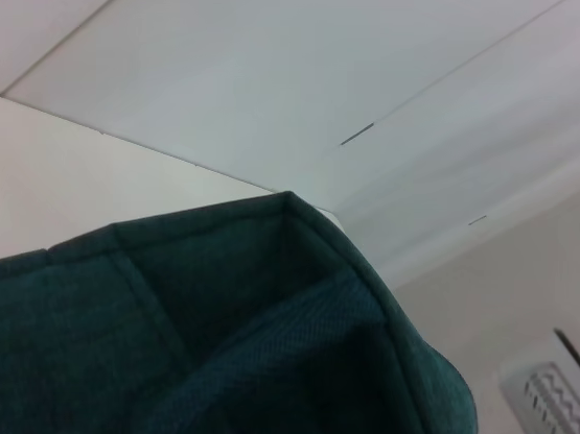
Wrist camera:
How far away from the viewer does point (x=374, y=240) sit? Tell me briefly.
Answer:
About 118.8 cm.
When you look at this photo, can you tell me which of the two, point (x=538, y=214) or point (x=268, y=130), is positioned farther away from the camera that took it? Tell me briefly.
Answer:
Looks like point (x=538, y=214).
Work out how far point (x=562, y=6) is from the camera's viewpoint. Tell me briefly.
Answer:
Looks like 63.6 cm.
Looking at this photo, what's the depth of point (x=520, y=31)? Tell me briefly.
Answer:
Close to 64.8 cm.
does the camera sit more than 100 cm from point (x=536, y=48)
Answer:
No.
